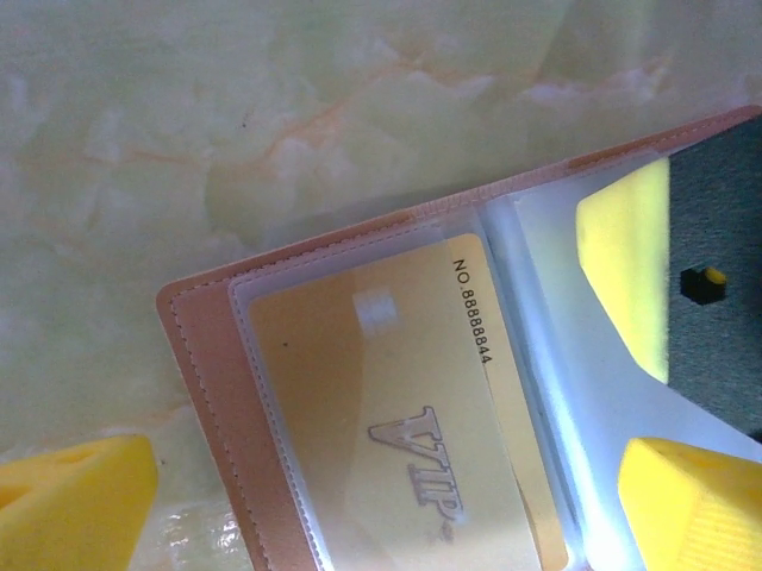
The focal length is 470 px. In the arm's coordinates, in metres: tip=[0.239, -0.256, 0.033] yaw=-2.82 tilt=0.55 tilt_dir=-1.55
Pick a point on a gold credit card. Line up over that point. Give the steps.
Gold credit card: pixel (393, 406)
Spot straight below the gripper: (378, 416)
Gap right in the picture ≈ 0.004 m
Gap up in the picture ≈ 0.002 m
Picture right, in the arm's axes = (cos(yaw), sin(yaw)) = (cos(-2.82), sin(-2.82)) = (-0.949, -0.316)
Picture up, in the arm's axes = (-sin(yaw), cos(yaw)) = (0.316, -0.949)
Move = gap right * picture right + gap up * picture up = 0.004 * (-0.949, -0.316) + 0.002 * (0.316, -0.949) = (-0.003, -0.003) m
Goal = tip + move = (0.239, -0.256) + (-0.003, -0.003) = (0.236, -0.259) m
Length of the move = sqrt((-0.003)^2 + (-0.003)^2) = 0.004 m
Lined up before moving (within 0.02 m)? 0.004 < 0.02, so yes
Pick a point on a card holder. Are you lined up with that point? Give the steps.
Card holder: pixel (208, 394)
Spot straight below the gripper: (378, 416)
Gap right in the picture ≈ -0.039 m
Gap up in the picture ≈ 0.004 m
Picture right, in the arm's axes = (cos(yaw), sin(yaw)) = (cos(-2.82), sin(-2.82)) = (-0.949, -0.316)
Picture up, in the arm's axes = (-sin(yaw), cos(yaw)) = (0.316, -0.949)
Move = gap right * picture right + gap up * picture up = -0.039 * (-0.949, -0.316) + 0.004 * (0.316, -0.949) = (0.038, 0.009) m
Goal = tip + move = (0.239, -0.256) + (0.038, 0.009) = (0.277, -0.247) m
Length of the move = sqrt(0.038^2 + 0.009^2) = 0.039 m
Lined up (within 0.02 m)? 0.039 >= 0.02, so no
